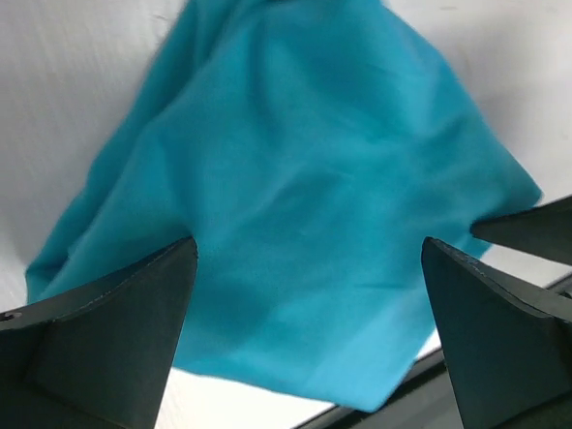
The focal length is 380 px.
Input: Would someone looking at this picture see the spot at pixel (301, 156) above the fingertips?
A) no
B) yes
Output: B
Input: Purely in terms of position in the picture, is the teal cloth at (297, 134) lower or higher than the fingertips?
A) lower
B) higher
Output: B
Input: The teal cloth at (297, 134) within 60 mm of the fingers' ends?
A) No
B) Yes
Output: B
